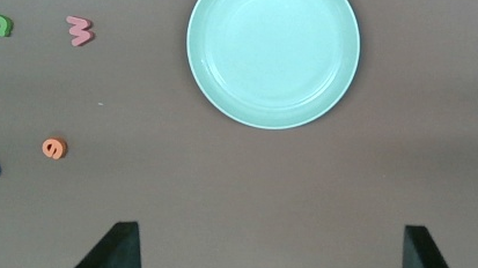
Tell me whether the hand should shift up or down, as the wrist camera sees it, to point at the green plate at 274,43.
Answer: up
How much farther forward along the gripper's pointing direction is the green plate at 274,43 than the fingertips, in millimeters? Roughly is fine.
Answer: 378 mm
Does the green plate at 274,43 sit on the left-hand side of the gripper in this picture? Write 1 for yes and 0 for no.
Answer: 1
